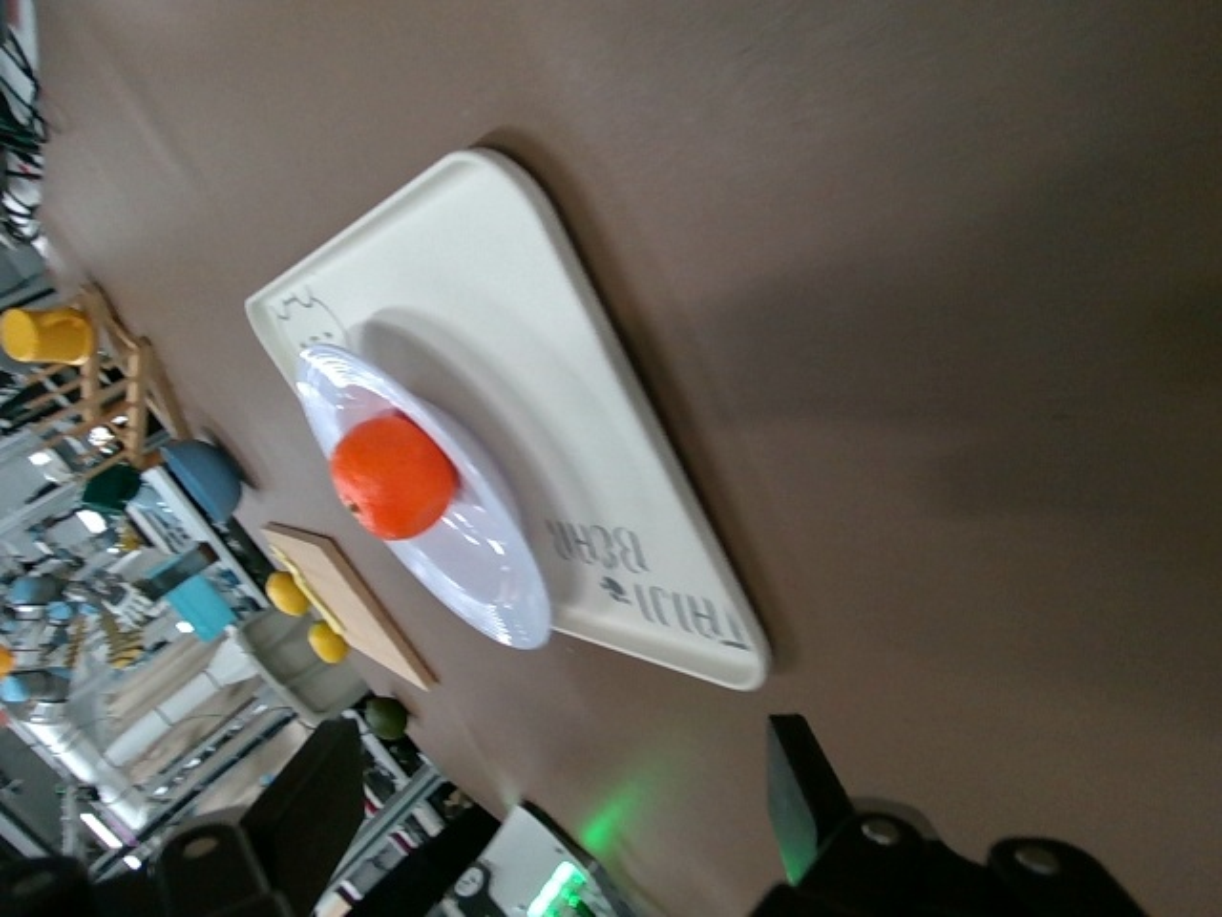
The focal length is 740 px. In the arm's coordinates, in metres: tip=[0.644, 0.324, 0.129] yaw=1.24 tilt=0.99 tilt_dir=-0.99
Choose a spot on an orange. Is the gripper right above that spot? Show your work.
Orange: at (392, 476)
Where the gripper would land: (860, 425)
Offset right in the picture ≈ -0.229 m
Offset up in the picture ≈ -0.159 m
Picture right, in the arm's axes = (cos(yaw), sin(yaw)) = (cos(1.24), sin(1.24)) = (0.325, 0.946)
Picture up, in the arm's axes = (-sin(yaw), cos(yaw)) = (-0.946, 0.325)
Move = offset right · picture right + offset up · picture up = -0.229 · (0.325, 0.946) + (-0.159) · (-0.946, 0.325) = (0.076, -0.268) m
New position = tip + move = (0.644, 0.324) + (0.076, -0.268) = (0.720, 0.056) m
Distance to move = √(0.076² + (-0.268)²) = 0.279 m
Lined up (within 0.02 m)? 0.279 ≥ 0.02, so no
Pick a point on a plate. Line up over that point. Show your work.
Plate: at (472, 558)
Where the gripper would land: (860, 425)
Offset right in the picture ≈ -0.224 m
Offset up in the picture ≈ -0.272 m
Picture right, in the arm's axes = (cos(yaw), sin(yaw)) = (cos(1.24), sin(1.24)) = (0.325, 0.946)
Picture up, in the arm's axes = (-sin(yaw), cos(yaw)) = (-0.946, 0.325)
Move = offset right · picture right + offset up · picture up = -0.224 · (0.325, 0.946) + (-0.272) · (-0.946, 0.325) = (0.185, -0.300) m
New position = tip + move = (0.644, 0.324) + (0.185, -0.300) = (0.829, 0.024) m
Distance to move = √(0.185² + (-0.300)²) = 0.352 m
Lined up to begin with (within 0.02 m)? 0.352 ≥ 0.02, so no
